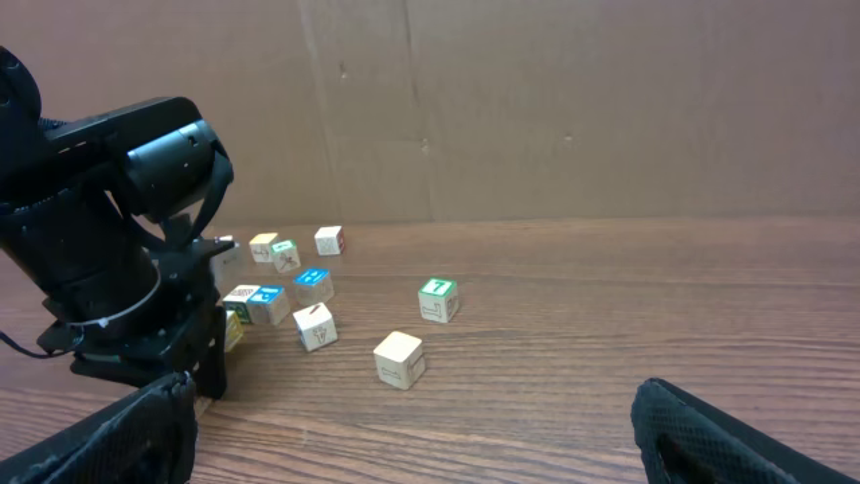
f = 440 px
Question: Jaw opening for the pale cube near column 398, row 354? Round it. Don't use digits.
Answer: Two inches

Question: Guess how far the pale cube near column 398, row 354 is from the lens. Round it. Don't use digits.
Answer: Fourteen inches

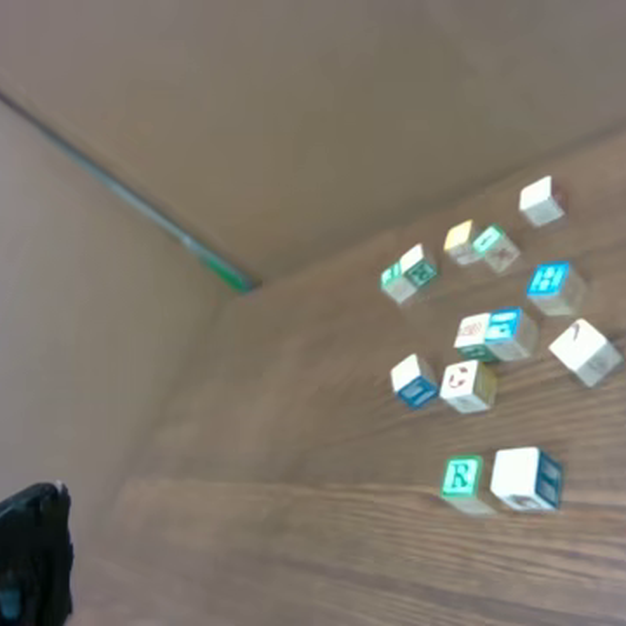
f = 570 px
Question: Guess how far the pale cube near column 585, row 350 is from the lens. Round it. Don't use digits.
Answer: Fifteen inches

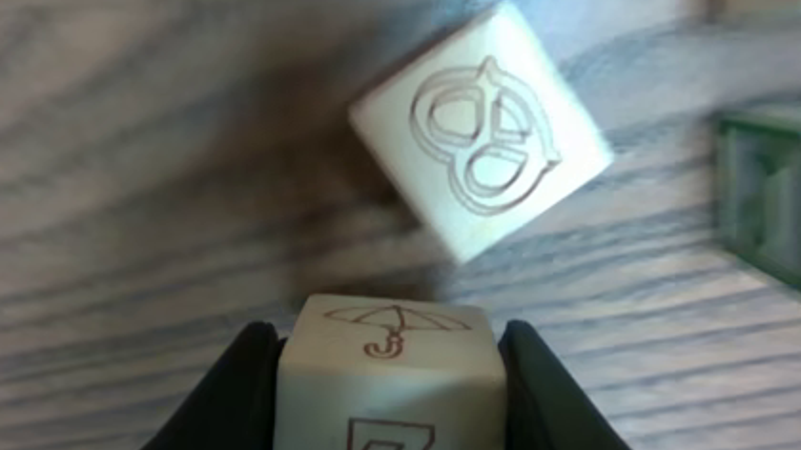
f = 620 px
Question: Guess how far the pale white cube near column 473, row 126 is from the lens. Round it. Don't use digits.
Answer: Four inches

